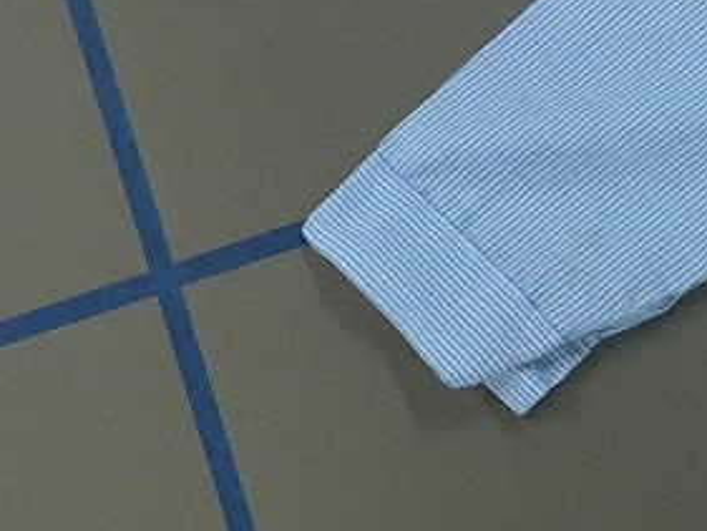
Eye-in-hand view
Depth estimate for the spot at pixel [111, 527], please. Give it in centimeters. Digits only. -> 45.1
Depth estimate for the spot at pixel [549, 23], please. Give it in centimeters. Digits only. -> 46.3
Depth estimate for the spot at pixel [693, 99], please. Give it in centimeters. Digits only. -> 45.6
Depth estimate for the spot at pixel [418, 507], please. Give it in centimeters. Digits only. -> 44.5
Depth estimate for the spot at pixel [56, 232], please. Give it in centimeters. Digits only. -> 46.6
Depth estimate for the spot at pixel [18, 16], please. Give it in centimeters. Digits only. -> 47.8
